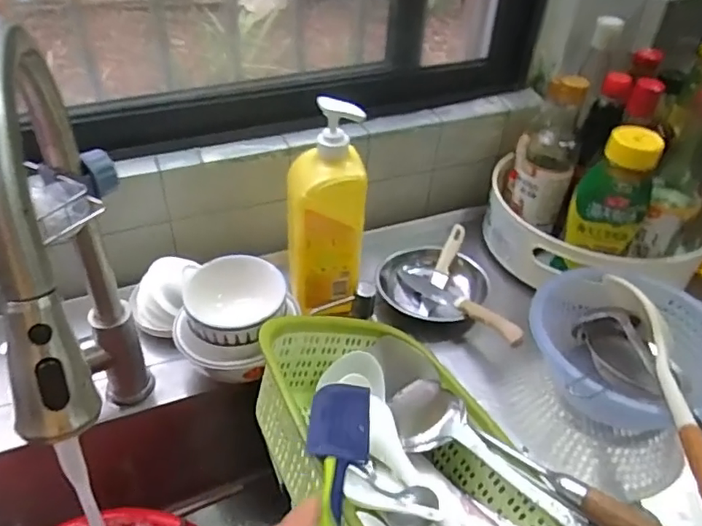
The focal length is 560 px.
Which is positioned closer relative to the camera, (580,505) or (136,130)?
(580,505)

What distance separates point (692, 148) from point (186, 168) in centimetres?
61.8

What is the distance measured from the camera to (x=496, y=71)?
0.875m

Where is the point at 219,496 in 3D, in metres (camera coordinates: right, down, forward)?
(-0.179, 0.318, 0.749)

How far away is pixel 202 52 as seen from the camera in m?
0.798

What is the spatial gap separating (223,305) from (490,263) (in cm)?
43.5

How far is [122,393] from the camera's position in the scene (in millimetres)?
613

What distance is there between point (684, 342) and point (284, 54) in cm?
65.5

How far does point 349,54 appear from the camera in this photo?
88.8cm

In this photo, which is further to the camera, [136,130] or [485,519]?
[136,130]

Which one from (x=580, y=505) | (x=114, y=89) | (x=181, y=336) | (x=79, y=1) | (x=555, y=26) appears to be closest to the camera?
(x=580, y=505)

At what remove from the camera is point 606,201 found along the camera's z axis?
68.2cm

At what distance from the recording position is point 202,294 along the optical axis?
2.013 feet

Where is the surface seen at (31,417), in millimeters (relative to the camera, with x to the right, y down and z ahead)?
(-180, 87, 303)

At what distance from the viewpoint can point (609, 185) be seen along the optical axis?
67.2cm

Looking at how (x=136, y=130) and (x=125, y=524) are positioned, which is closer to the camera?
(x=125, y=524)

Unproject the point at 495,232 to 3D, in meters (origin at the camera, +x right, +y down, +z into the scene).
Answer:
(0.210, -0.044, 0.837)

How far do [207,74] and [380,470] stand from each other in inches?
23.62

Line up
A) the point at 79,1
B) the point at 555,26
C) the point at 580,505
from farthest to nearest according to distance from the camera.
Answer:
the point at 555,26, the point at 79,1, the point at 580,505

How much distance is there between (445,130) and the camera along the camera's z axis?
842 millimetres

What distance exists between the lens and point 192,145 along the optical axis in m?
0.734

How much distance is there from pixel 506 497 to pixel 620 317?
0.800 ft

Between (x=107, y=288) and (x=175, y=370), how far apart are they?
0.572 feet
